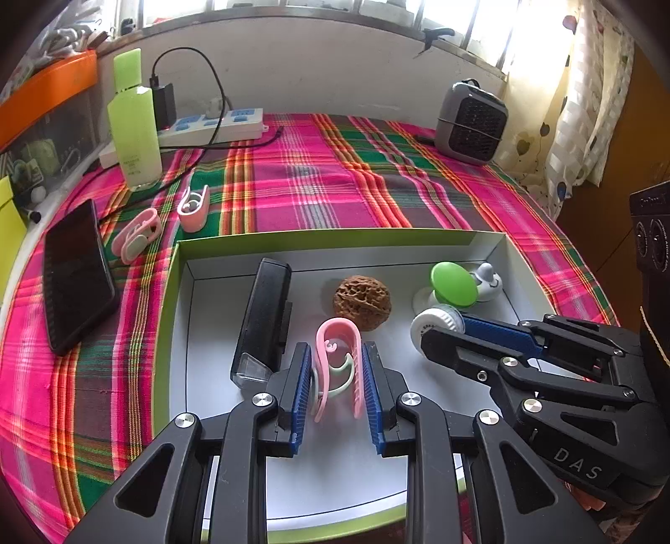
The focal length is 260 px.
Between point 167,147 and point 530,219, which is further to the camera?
point 530,219

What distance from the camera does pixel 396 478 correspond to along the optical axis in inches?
3.93

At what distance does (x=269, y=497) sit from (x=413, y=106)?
67.4 centimetres

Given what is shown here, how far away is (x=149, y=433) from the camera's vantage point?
0.092m

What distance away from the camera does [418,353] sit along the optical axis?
0.474 ft

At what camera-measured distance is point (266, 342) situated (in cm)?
11.1

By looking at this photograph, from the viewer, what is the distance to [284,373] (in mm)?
95

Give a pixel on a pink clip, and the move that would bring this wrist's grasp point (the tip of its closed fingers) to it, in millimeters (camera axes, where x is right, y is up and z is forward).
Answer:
[339, 356], offset (2, -1, -8)

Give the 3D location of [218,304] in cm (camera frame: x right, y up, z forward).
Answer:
(-7.0, -1.2, 14.4)

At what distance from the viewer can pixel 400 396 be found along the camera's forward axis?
3.11 inches

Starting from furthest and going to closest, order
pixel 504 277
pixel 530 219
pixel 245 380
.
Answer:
1. pixel 530 219
2. pixel 504 277
3. pixel 245 380

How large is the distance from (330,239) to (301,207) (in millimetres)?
75

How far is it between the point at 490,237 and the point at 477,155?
0.260m

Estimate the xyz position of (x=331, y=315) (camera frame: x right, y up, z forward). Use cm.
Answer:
(-0.2, -1.8, 15.2)

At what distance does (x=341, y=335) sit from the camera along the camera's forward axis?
0.127 m

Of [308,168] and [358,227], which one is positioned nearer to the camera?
[358,227]

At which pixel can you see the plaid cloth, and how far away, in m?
(314, 184), 0.235 m

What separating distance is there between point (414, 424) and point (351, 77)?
0.568 metres

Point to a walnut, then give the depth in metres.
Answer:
[362,299], 0.135 metres

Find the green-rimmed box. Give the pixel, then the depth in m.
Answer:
[327, 240], 0.150 m

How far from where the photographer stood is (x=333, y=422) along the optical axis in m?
0.115
